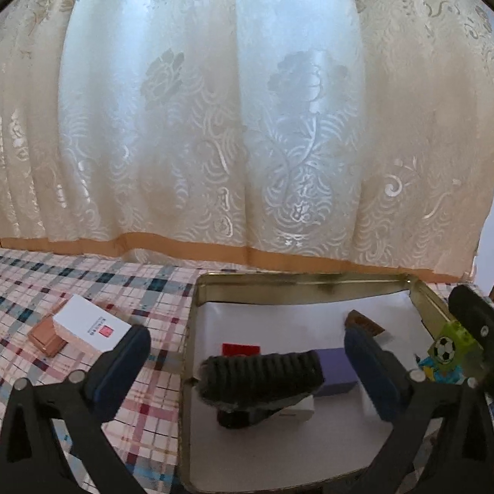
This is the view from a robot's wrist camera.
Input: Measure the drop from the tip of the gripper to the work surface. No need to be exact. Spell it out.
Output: eighty-six millimetres
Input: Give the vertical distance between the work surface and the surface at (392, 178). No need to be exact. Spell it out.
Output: one hundred sixty-one millimetres
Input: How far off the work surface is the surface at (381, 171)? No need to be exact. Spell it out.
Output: one hundred sixty-six millimetres
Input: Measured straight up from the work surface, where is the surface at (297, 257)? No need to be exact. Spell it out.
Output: twenty-seven millimetres
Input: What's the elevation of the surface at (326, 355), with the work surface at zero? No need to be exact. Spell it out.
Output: twenty-five millimetres
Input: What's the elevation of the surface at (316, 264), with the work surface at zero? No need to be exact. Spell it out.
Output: nineteen millimetres
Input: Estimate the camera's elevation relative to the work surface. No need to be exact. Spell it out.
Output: one hundred eighty-two millimetres
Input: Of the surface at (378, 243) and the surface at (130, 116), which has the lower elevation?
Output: the surface at (378, 243)
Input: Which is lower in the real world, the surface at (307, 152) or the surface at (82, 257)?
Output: the surface at (82, 257)
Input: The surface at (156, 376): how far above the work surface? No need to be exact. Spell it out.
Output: zero millimetres
